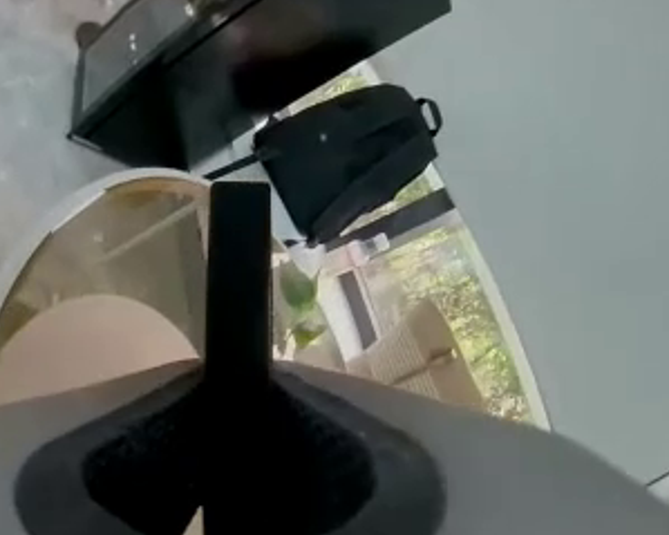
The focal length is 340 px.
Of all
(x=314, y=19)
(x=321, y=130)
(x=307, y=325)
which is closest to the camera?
(x=307, y=325)

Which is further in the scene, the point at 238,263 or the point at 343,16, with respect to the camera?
the point at 343,16

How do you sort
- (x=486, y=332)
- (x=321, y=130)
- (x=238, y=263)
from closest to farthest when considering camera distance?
1. (x=238, y=263)
2. (x=321, y=130)
3. (x=486, y=332)

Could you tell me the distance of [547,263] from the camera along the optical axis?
0.903 m

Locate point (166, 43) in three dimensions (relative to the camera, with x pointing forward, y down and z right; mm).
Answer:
(609, -517, -372)

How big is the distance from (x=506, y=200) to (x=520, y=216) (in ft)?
0.187

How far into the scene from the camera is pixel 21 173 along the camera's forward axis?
1.789 feet

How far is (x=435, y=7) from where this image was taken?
80.9cm

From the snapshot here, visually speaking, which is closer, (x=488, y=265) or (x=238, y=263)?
(x=238, y=263)

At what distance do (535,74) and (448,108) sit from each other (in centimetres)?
31.3

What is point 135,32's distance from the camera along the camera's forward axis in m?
0.672

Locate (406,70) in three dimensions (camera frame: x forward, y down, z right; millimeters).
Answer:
(1090, -671, 282)

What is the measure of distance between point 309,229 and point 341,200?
0.115 metres

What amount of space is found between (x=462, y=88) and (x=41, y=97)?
4.282 feet

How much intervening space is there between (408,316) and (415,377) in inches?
6.01

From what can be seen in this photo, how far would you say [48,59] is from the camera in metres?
0.664

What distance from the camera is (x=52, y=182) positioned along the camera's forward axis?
0.630 m

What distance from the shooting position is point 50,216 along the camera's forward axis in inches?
8.04

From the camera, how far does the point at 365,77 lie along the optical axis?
1.126 meters

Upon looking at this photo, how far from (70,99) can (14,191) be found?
0.421m

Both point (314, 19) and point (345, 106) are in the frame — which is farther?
point (345, 106)

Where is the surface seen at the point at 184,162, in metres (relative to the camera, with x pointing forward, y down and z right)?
(1.041, -0.352, -0.505)

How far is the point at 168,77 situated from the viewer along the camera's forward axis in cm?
67.9
